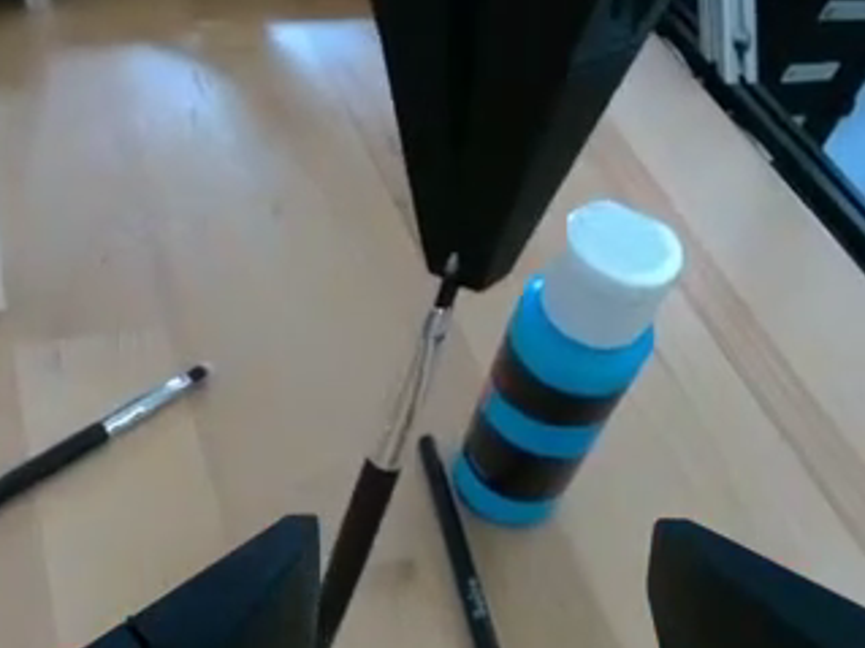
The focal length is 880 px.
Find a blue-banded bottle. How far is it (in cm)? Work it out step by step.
Location: (576, 348)
Opposite edges: (504, 339), (622, 393)
Size in pixels = sqrt((622 - 504)**2 + (393 - 339)**2) = 130 px
Actual size ~ 3.1 cm
Depth = focal length * actual size / size in pixels = 880 * 3.1 / 130 = 21.0 cm
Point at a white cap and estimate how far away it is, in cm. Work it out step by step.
Location: (614, 272)
Opposite edges: (581, 342), (638, 213)
Size in pixels = sqrt((638 - 581)**2 + (342 - 213)**2) = 141 px
Actual size ~ 3.1 cm
Depth = focal length * actual size / size in pixels = 880 * 3.1 / 141 = 19.3 cm
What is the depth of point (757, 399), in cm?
30.9
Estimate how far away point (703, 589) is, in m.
0.089
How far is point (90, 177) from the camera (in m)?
0.317
